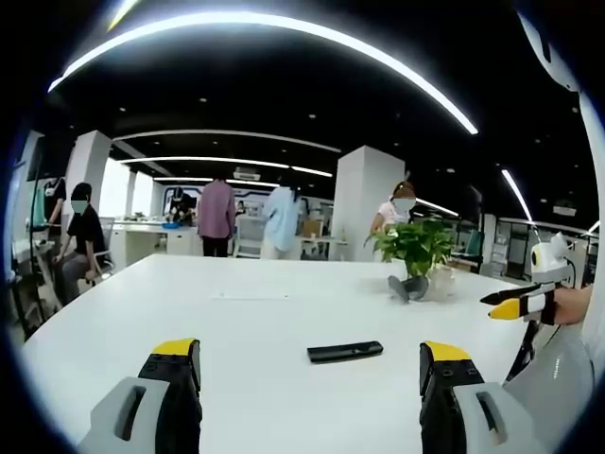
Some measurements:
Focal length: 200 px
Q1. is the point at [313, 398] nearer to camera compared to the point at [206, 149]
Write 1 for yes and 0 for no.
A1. 1

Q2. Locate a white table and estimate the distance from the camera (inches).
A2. [246, 323], 16.5 inches

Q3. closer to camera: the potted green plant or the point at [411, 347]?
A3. point at [411, 347]

